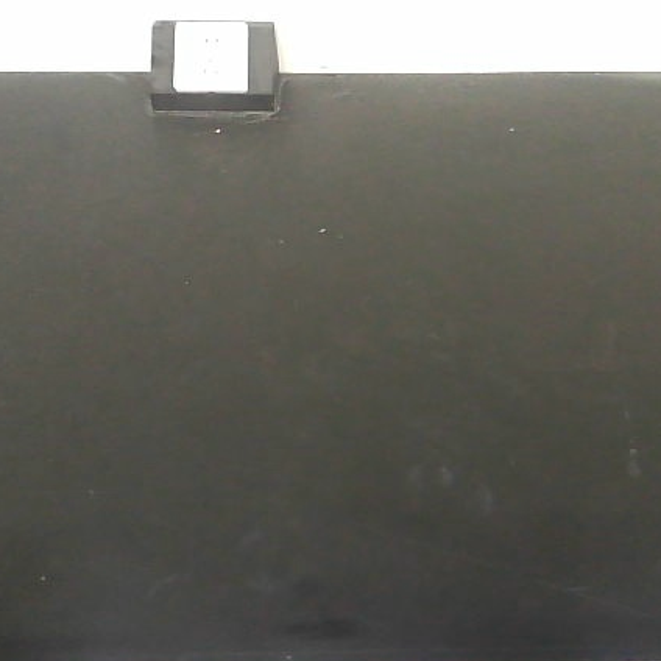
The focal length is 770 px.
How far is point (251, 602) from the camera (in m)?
0.538
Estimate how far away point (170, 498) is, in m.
0.586
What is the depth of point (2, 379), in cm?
66.5
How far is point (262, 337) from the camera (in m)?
0.699
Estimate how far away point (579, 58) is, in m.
0.984
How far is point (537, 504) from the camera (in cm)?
58.8
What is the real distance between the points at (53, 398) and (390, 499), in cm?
29.6
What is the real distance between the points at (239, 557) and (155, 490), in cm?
8.9
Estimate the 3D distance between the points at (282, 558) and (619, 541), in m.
0.247
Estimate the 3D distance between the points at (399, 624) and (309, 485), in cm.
12.9
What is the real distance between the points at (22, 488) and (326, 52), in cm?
65.6
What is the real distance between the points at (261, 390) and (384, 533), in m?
0.175
